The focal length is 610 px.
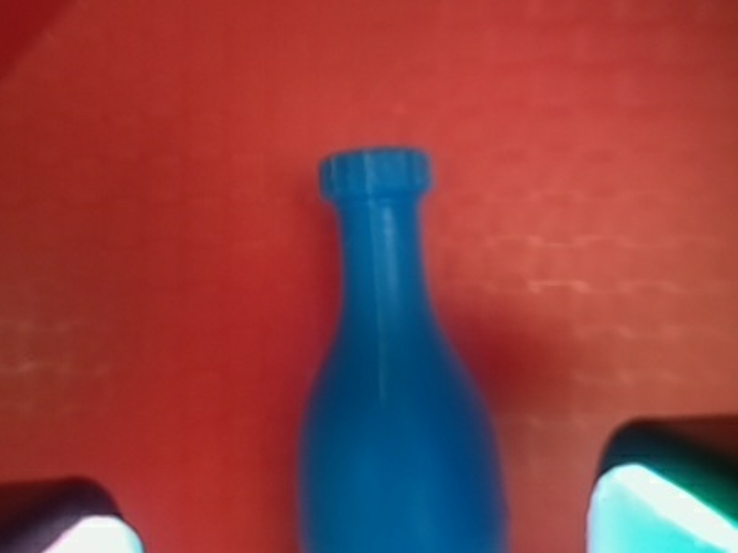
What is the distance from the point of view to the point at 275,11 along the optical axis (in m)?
0.12

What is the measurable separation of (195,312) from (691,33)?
4.49 inches

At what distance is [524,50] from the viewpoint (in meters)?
0.12

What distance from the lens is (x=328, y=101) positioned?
0.392 ft

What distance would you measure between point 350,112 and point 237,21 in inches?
1.15

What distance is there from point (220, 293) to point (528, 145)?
6.8 cm

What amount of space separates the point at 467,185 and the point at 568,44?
0.03 meters

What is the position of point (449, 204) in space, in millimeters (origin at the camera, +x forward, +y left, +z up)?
(119, -16, 14)

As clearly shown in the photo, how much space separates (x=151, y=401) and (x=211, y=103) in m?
0.06

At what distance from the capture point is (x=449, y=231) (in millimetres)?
120

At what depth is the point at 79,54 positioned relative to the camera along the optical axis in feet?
0.39

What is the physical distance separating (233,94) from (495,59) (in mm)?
52

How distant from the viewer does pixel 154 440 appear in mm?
123

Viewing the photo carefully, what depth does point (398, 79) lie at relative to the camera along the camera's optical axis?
0.390 feet

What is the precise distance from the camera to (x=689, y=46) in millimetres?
116

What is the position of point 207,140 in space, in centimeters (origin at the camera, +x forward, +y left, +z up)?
(12.0, 3.2, 2.7)

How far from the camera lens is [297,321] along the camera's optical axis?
12.1 centimetres

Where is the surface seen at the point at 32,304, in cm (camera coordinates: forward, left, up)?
(12.3, 7.0, -0.6)
